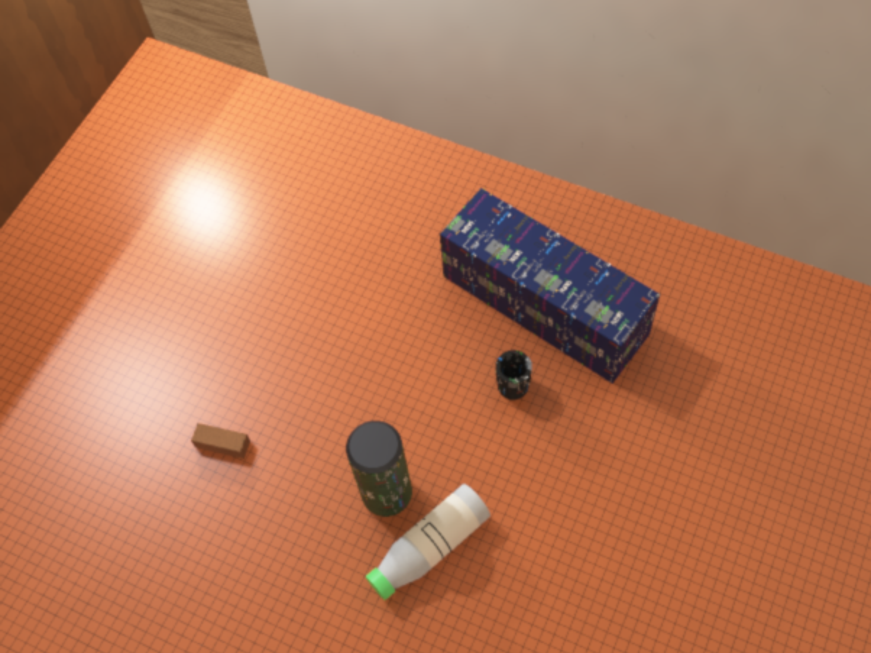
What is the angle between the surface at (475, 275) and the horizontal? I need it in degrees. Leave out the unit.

90

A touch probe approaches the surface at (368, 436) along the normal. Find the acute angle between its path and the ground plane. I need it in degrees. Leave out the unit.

90

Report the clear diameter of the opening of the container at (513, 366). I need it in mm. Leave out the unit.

30

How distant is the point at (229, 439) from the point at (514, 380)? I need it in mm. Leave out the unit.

306

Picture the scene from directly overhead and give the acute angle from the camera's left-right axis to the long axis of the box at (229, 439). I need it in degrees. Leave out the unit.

15

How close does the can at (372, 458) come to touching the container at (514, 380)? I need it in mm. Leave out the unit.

135

